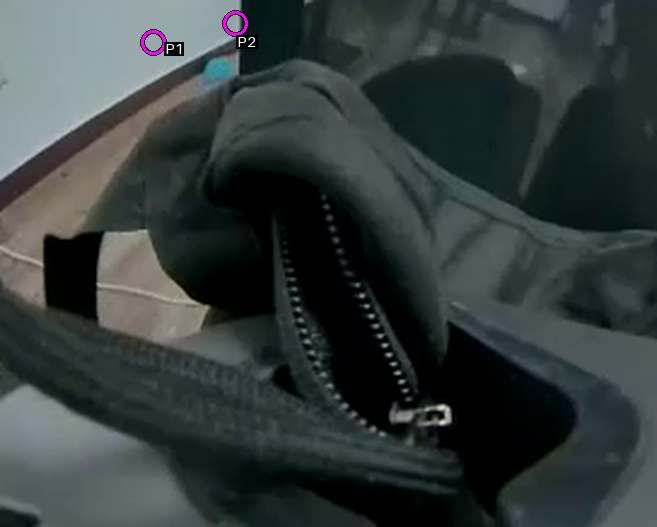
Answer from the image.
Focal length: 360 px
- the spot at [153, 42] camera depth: 96.0 centimeters.
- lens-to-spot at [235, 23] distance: 125.1 centimeters.
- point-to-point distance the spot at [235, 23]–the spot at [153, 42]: 44.5 centimeters.
